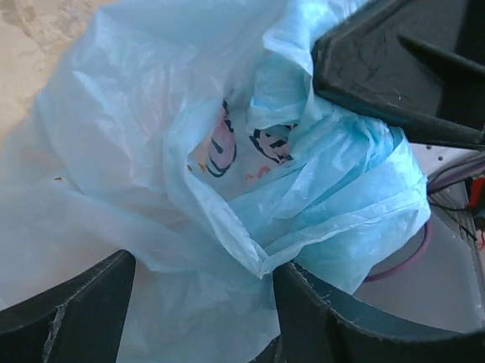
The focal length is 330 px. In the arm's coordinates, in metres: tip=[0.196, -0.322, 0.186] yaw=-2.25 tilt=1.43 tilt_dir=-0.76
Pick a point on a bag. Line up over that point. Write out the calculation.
Bag: pixel (264, 197)
Where the gripper would land: (202, 259)
Gap right in the picture ~ -0.002 m
Gap up in the picture ~ 0.005 m
Picture right, in the arm's axes = (cos(yaw), sin(yaw)) = (cos(-2.25), sin(-2.25)) = (-0.628, -0.778)
Picture up, in the arm's axes = (-sin(yaw), cos(yaw)) = (0.778, -0.628)
Move = gap right * picture right + gap up * picture up = -0.002 * (-0.628, -0.778) + 0.005 * (0.778, -0.628) = (0.005, -0.002) m
Target = tip + move = (0.196, -0.322) + (0.005, -0.002) = (0.201, -0.324) m
Length of the move = sqrt(0.005**2 + (-0.002)**2) = 0.005 m
Lined up to begin with (within 0.02 m)? 0.005 < 0.02, so yes
